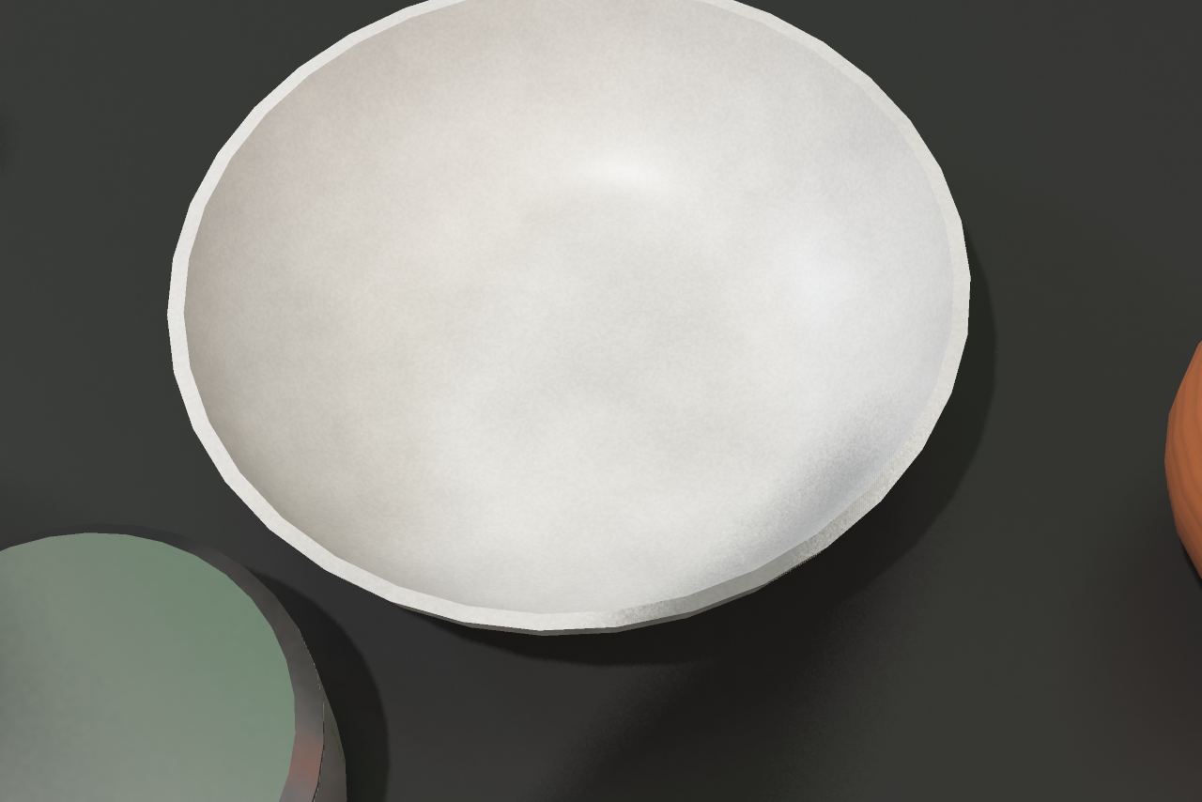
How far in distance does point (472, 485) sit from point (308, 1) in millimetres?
138

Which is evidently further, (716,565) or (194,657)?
(716,565)

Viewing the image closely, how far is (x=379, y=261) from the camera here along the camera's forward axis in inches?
15.92

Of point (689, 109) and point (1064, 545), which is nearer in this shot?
point (1064, 545)

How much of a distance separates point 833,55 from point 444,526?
0.120 meters

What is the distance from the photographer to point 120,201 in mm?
425

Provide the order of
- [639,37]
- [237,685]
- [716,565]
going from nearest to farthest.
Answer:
1. [237,685]
2. [716,565]
3. [639,37]

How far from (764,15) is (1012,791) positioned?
0.522 feet

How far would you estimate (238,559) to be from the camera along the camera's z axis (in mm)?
378

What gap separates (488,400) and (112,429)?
0.076 metres

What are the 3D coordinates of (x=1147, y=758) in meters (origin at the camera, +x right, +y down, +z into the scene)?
(0.097, 0.063, 0.350)

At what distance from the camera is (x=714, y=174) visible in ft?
1.344

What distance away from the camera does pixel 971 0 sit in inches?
17.63

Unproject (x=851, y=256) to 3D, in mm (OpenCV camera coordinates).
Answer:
(50, -29, 391)

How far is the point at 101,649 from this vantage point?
1.083 feet

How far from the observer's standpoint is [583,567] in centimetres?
36.5

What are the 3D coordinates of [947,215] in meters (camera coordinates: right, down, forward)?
(0.065, -0.035, 0.369)

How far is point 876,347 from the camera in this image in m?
0.378

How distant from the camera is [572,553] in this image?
37.0 centimetres

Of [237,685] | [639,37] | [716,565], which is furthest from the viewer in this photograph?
[639,37]

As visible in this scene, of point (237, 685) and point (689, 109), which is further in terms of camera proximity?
point (689, 109)

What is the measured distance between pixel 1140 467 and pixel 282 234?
0.571 feet

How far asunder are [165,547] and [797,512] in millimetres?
113
